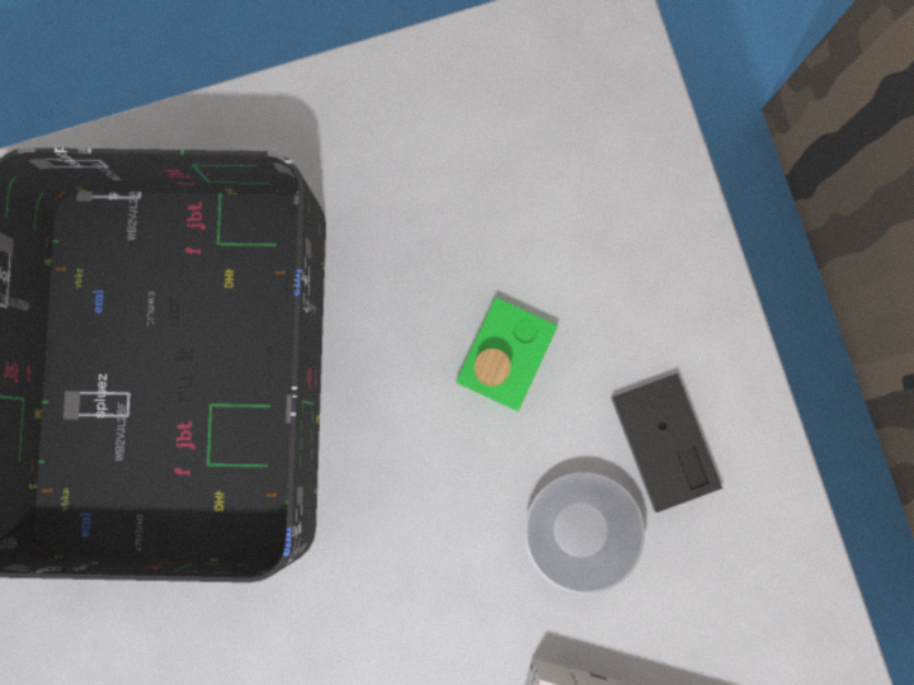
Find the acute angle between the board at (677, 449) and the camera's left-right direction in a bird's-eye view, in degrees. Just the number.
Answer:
70
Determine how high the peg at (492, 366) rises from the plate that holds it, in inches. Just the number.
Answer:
0.9
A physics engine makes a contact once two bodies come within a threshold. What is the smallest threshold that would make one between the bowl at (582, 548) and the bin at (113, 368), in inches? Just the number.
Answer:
6.2
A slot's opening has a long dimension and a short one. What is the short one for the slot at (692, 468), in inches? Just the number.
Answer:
0.6
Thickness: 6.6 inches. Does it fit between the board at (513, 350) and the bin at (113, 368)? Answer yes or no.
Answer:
No
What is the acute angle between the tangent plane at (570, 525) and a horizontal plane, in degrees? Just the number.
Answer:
0
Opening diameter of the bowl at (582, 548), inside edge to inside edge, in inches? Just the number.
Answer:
3.3
